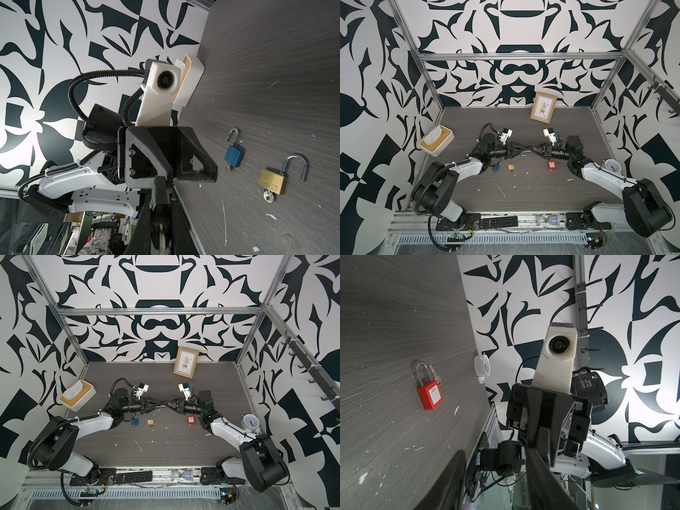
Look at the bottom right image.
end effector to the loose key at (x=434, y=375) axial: 9.3 inches
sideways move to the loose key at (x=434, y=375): left by 5.3 inches
